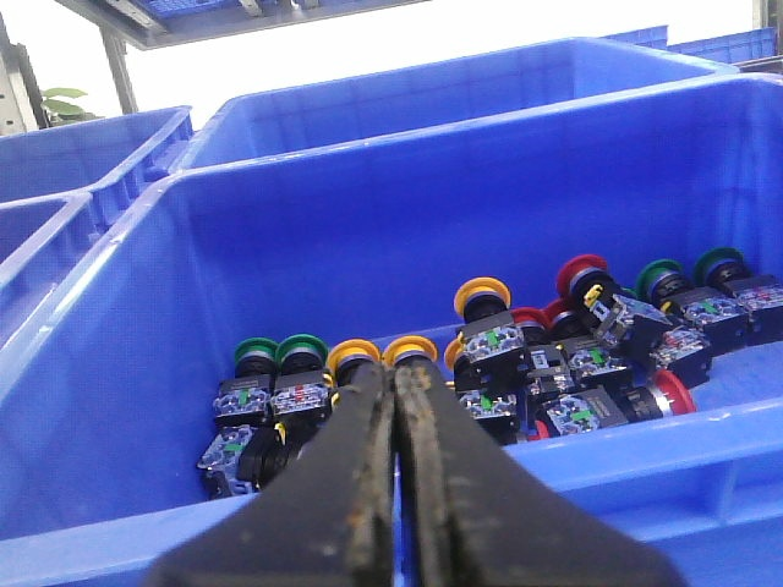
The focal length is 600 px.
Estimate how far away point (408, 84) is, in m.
0.717
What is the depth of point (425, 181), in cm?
42.4
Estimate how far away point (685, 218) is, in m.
0.455
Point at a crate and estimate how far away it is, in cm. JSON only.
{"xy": [295, 119], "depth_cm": 72.1}
